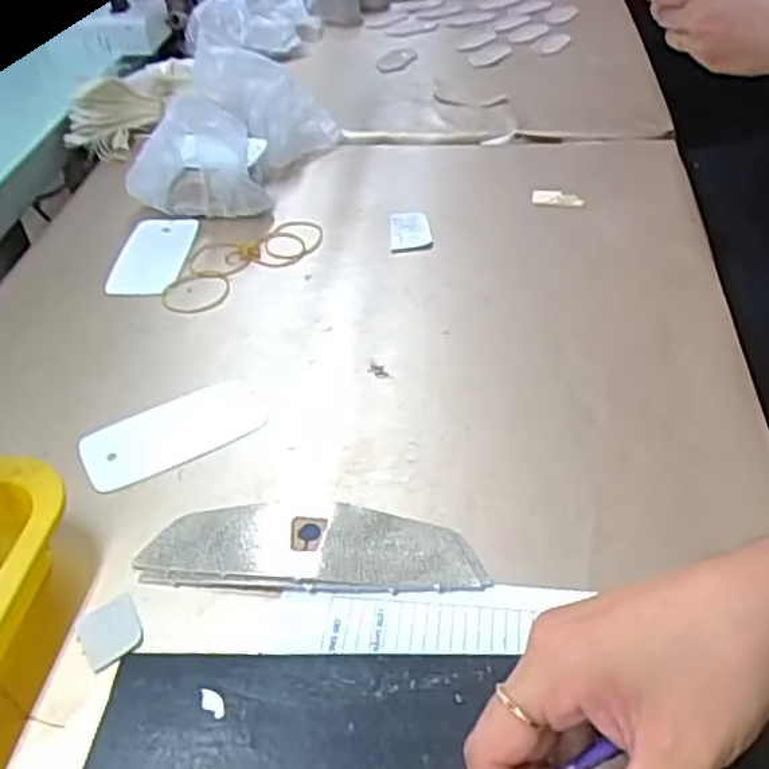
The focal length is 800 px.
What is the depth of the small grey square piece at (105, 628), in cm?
37.1
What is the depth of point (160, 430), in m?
0.47
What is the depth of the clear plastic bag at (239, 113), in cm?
69.4
